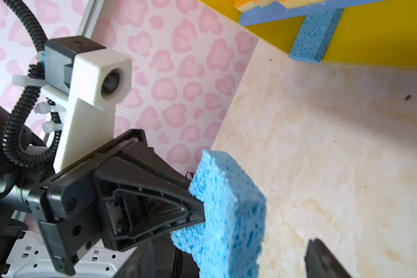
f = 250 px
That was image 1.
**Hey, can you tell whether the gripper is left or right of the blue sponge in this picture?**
left

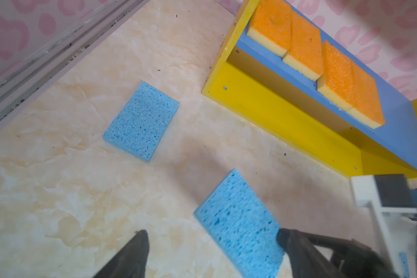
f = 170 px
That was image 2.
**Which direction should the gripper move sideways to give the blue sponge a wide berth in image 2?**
right

